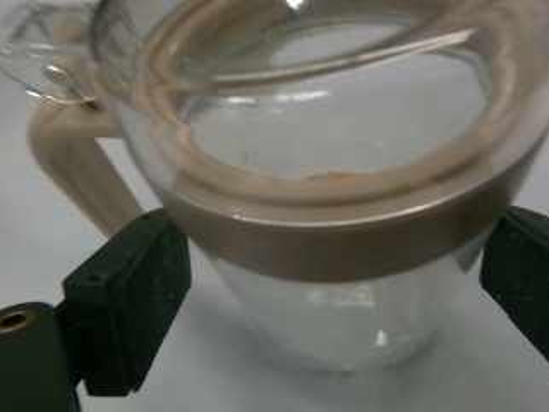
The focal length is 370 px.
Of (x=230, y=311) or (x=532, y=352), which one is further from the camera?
(x=230, y=311)

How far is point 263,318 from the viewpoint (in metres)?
0.125

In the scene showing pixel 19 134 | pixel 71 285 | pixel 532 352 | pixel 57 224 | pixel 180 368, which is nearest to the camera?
pixel 71 285

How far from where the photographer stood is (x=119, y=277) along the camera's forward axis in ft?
0.229

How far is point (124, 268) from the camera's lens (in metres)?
0.071

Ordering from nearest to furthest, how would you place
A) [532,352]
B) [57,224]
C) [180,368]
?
[532,352], [180,368], [57,224]

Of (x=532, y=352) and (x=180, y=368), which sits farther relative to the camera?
(x=180, y=368)

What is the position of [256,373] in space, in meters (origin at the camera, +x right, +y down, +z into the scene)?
(-0.006, 0.056, 0.124)

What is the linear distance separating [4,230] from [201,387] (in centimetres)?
13.2

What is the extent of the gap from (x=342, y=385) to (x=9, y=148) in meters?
0.227

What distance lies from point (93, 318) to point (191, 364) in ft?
0.237

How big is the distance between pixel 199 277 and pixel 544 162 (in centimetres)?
15.0

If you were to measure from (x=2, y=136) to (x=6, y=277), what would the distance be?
108mm

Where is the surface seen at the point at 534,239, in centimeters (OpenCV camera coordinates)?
(5.4, 0.7, 7.3)

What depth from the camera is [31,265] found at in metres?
0.173

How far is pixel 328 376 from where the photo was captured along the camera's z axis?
11.8 cm

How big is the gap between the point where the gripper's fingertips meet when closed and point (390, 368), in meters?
0.047

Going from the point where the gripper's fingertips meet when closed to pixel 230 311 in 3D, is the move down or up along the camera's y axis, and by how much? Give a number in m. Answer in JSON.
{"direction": "down", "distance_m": 0.031}

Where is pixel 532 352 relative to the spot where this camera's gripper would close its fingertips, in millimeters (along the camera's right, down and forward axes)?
(62, 37, -3)

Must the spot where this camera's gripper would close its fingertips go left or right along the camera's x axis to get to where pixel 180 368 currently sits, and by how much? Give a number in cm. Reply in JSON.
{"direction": "left", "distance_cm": 5.1}

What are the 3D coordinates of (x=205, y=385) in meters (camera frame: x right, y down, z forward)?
(-0.023, 0.060, 0.126)

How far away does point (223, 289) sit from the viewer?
14.5cm

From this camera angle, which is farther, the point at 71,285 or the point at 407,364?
the point at 407,364

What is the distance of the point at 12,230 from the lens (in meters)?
0.188

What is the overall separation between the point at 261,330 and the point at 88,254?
9.0 cm

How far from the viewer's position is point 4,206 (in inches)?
7.87

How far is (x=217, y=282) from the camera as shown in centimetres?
14.8
